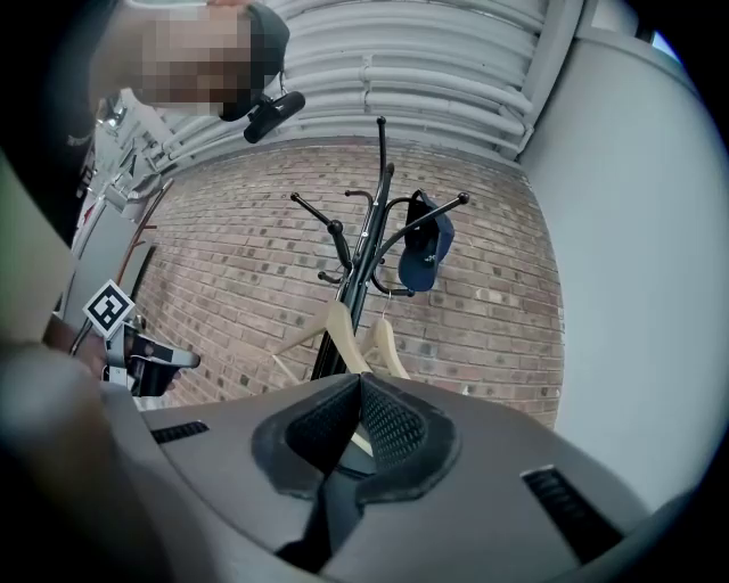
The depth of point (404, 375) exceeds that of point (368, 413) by 0.114 metres.
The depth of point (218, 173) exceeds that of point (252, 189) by 0.151 metres.
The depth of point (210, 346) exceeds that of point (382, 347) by 0.303 metres.
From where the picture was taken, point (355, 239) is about 0.690 metres away.
